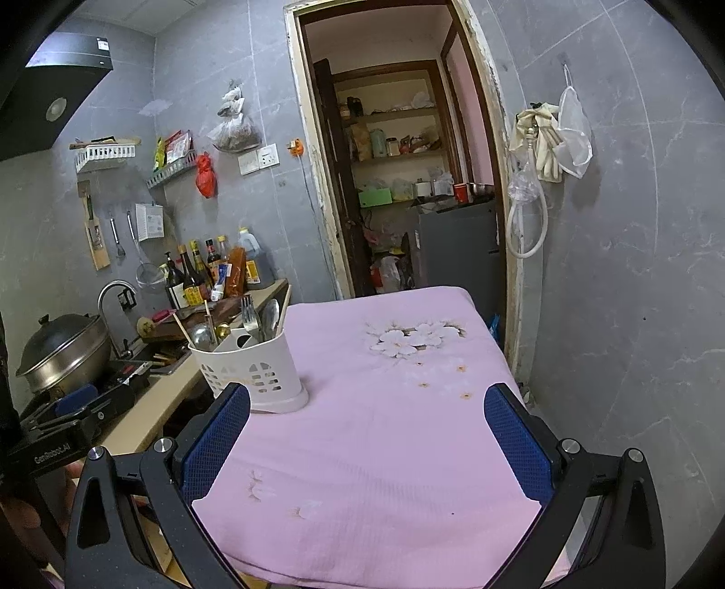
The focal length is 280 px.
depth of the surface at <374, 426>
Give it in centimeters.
Roughly 35.1 cm from the viewpoint.
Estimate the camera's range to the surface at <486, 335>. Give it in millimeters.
Looks like 502 mm.
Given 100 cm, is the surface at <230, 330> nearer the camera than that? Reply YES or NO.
YES
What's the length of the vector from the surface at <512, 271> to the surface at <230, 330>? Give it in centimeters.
Best guess: 105.3 cm.
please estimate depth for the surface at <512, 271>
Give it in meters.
Its depth is about 1.038 m.
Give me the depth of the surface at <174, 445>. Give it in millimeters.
Its depth is about 64 mm.
